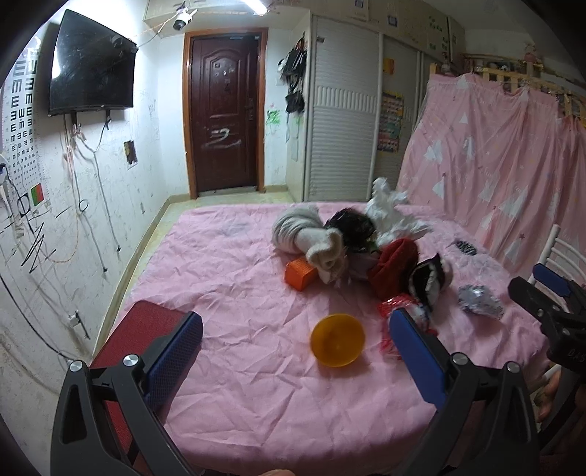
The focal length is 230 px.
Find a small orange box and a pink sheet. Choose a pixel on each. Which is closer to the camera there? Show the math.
Small orange box: at (300, 273), depth ≈ 22.7 cm
Pink sheet: at (255, 405), depth ≈ 13.0 cm
Depths: 13.0 < 22.7
Closer: pink sheet
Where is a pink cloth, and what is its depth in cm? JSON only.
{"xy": [460, 144], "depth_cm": 111.4}
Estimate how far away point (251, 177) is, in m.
2.60
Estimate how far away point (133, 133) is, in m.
1.29
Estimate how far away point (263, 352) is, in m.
0.17
